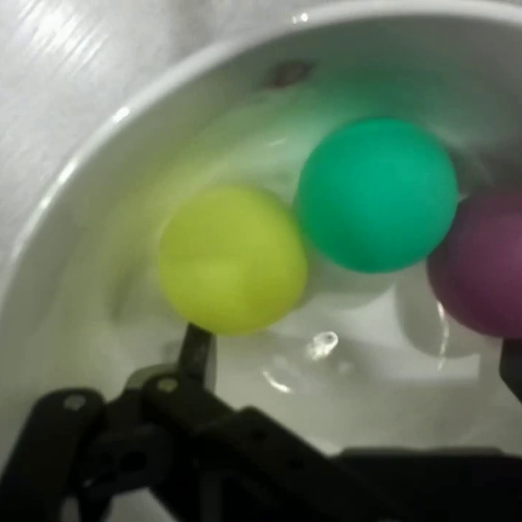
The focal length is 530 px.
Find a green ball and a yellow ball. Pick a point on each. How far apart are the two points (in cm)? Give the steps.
Green ball: at (378, 196), depth ≈ 12.5 cm
Yellow ball: at (232, 258), depth ≈ 13.7 cm
Difference in the image plane ≈ 3.8 cm
Depth difference = 13.7 - 12.5 = 1.2 cm
Distance = √(difference in the image plane² + depth difference²) = √(3.8² + 1.2²) = 4.0 cm
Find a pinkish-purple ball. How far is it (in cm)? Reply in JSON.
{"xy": [508, 263], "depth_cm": 13.2}
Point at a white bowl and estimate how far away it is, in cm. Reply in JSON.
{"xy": [27, 246], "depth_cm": 10.6}
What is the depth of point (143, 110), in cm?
9.9
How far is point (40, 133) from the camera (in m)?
0.172
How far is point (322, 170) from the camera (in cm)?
13.1
